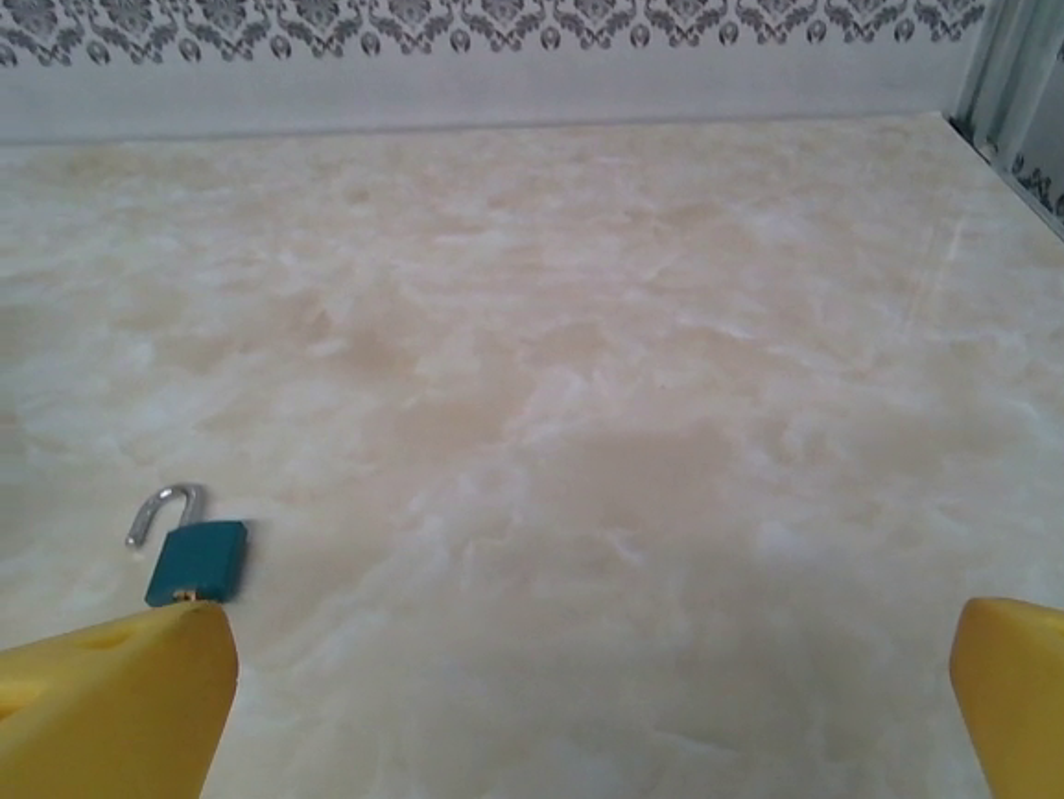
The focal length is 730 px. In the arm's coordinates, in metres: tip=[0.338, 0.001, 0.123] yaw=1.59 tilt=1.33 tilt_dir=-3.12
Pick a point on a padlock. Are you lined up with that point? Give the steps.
Padlock: pixel (194, 552)
Where the gripper would land if lowered vertically: below the image
Offset right in the image ≈ -0.126 m
Offset up in the image ≈ 0.085 m
Image right, in the arm's axes = (cos(yaw), sin(yaw)) = (cos(1.59), sin(1.59)) = (-0.019, 1.000)
Image up, in the arm's axes = (-sin(yaw), cos(yaw)) = (-1.000, -0.019)
Move = offset right * image right + offset up * image up = -0.126 * (-0.019, 1.000) + 0.085 * (-1.000, -0.019) = (-0.083, -0.128) m
Goal = tip + move = (0.338, 0.001) + (-0.083, -0.128) = (0.255, -0.127) m
Distance to move = sqrt((-0.083)^2 + (-0.128)^2) = 0.153 m
Lined up (within 0.02 m)? 0.153 >= 0.02, so no
